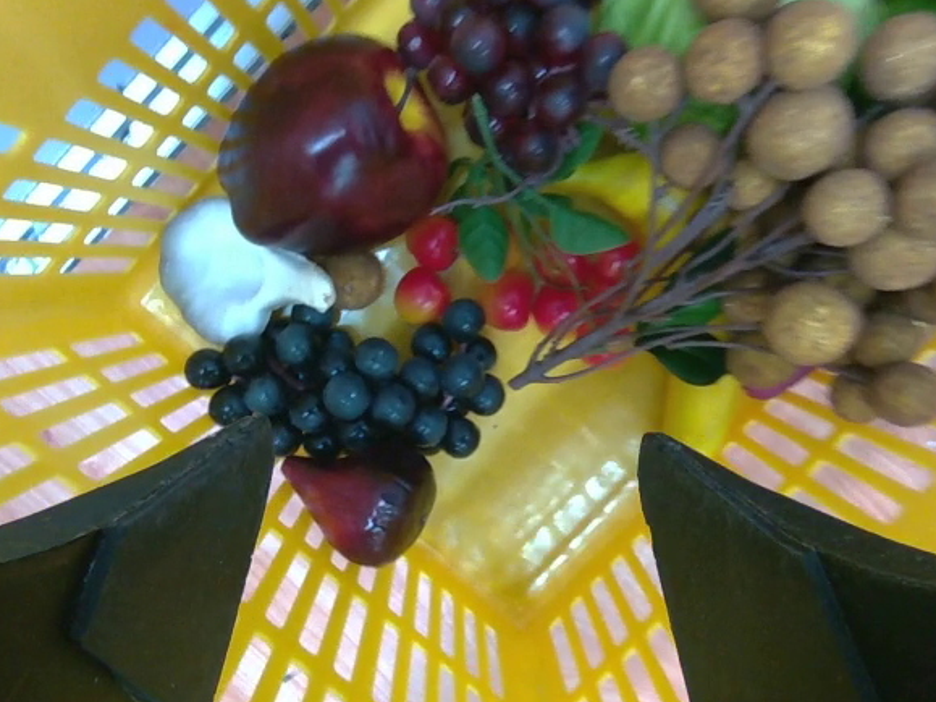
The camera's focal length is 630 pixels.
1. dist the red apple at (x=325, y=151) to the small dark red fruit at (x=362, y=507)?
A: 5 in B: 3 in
A
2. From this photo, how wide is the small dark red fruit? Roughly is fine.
2 in
